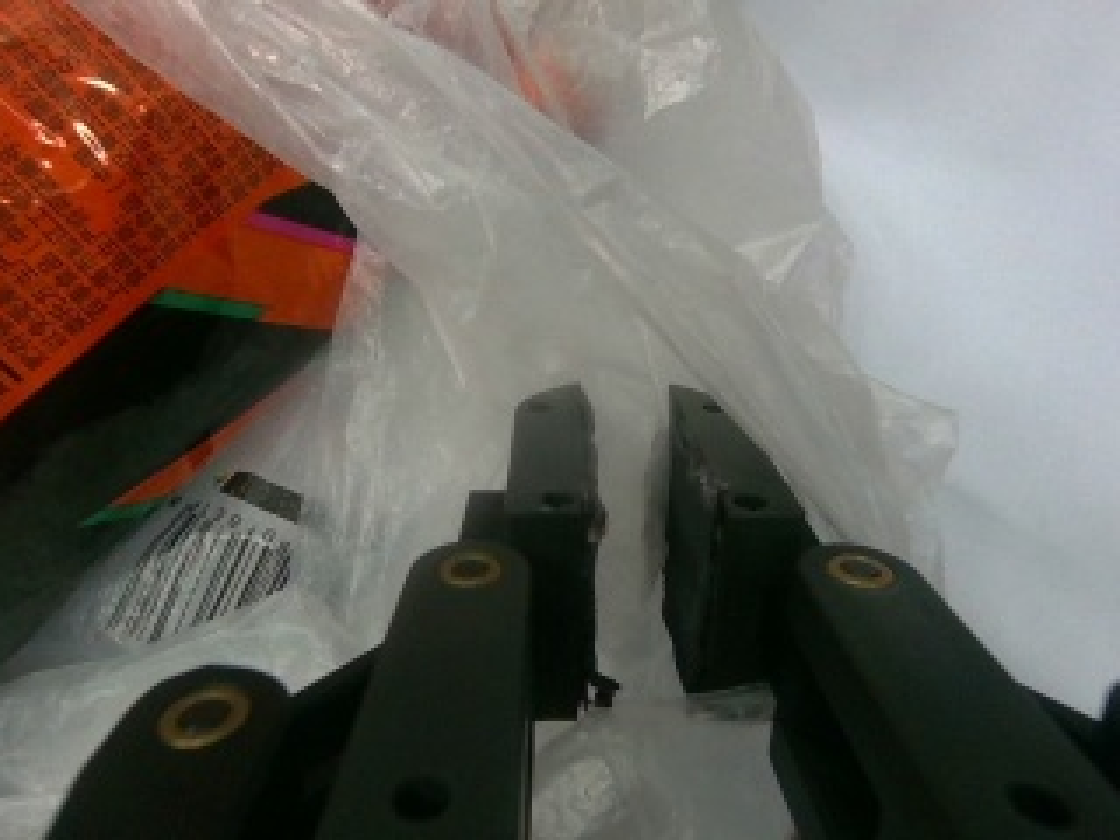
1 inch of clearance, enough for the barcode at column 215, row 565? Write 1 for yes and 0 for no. 1
